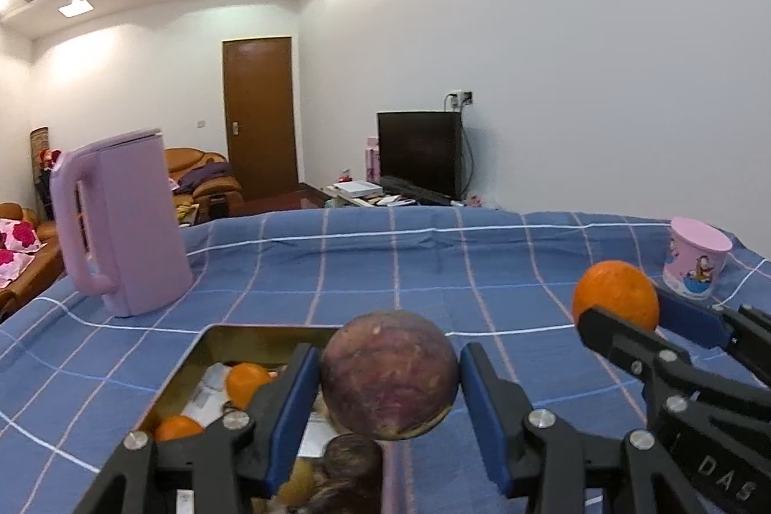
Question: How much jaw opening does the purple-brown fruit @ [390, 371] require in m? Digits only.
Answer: 0.045

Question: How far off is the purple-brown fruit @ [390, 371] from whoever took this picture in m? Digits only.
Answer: 0.103

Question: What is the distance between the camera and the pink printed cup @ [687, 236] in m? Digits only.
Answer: 0.328

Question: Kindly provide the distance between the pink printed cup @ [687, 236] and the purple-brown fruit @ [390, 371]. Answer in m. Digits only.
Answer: 0.448

